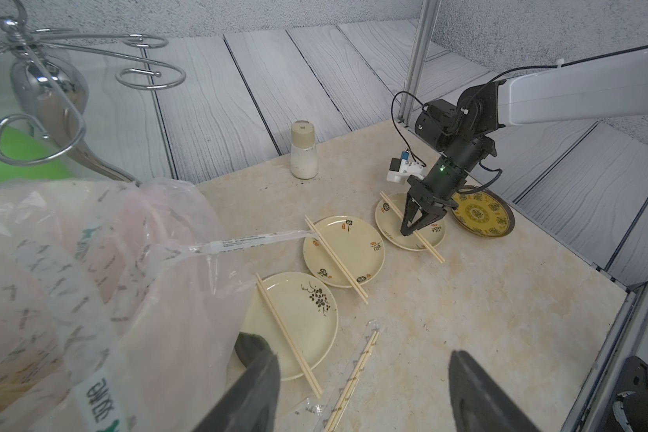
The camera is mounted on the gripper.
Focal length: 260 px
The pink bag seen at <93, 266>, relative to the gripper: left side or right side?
left
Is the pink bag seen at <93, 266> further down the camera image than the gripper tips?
no
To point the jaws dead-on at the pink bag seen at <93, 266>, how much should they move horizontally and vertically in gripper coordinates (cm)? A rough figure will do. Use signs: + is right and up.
-18, -2
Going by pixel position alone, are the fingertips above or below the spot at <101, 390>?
above
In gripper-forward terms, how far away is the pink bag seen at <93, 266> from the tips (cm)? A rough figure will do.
8
